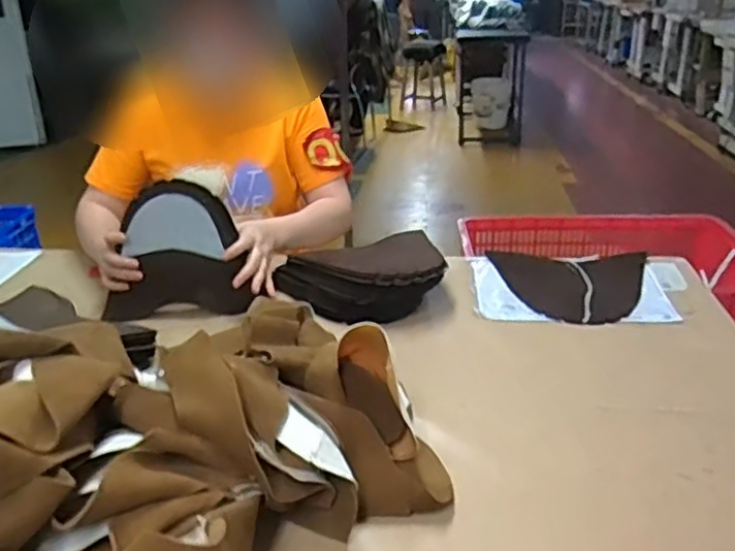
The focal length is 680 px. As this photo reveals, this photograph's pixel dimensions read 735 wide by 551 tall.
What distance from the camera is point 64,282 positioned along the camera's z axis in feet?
3.57

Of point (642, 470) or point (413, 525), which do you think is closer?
point (413, 525)

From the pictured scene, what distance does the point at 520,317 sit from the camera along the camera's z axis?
39.19 inches

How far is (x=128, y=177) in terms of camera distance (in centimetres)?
119.7

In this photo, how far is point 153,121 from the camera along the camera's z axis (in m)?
1.17

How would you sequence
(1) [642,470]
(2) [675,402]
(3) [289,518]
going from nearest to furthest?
(3) [289,518], (1) [642,470], (2) [675,402]

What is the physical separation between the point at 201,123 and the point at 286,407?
0.70 m

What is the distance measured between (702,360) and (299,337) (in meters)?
0.52

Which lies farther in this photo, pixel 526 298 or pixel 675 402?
pixel 526 298

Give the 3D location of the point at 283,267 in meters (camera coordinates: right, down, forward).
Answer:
(-0.132, -0.012, 1.070)

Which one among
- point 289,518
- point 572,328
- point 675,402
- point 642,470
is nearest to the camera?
point 289,518

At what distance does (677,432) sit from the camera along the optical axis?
76.8 cm

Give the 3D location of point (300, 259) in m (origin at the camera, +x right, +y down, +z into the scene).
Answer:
(-0.102, -0.025, 1.052)

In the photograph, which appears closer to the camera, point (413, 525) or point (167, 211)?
point (413, 525)

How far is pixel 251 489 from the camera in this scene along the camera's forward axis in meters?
0.59

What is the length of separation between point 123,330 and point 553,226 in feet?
3.24

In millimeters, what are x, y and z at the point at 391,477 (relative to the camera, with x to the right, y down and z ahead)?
(24, 198, 672)

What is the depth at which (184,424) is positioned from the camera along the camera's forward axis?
1.880ft

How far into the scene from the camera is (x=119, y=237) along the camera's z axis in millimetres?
977

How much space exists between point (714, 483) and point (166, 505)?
1.746 feet

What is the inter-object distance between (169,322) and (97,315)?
0.12 meters

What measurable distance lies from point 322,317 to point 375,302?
0.293 ft

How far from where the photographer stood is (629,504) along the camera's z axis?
0.68 metres
